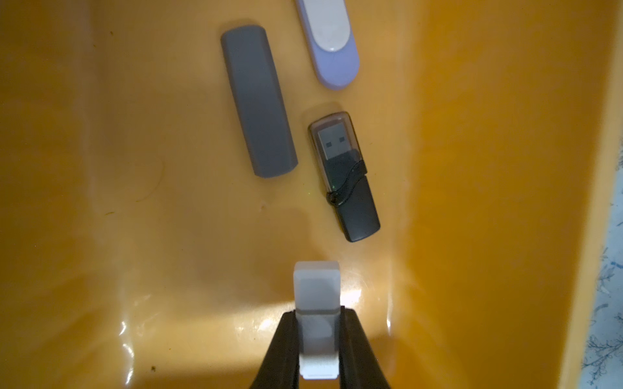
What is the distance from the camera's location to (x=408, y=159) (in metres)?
0.105

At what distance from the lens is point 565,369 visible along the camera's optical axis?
2.59 inches

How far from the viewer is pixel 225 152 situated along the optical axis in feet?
0.312

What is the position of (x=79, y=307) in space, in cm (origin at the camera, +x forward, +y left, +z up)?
(8.9, 9.6, -4.3)

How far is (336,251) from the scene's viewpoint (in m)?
0.108

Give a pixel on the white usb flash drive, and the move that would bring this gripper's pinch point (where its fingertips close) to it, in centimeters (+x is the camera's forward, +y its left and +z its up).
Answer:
[316,286], offset (-1.5, -0.1, 1.9)

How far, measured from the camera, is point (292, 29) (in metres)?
0.091

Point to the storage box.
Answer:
(472,169)

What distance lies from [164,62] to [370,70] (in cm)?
8.5

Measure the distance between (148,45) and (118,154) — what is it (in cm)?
4.3

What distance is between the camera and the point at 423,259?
109mm

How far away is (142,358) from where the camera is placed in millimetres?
103

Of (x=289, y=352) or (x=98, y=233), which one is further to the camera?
(x=98, y=233)

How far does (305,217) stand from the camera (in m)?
0.104

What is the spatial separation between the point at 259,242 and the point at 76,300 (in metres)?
0.074

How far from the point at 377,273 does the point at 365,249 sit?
0.55 inches

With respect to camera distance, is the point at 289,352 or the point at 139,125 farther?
the point at 139,125

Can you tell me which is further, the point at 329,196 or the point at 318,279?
the point at 329,196

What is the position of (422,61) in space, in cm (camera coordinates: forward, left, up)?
(9.8, -4.8, 5.6)
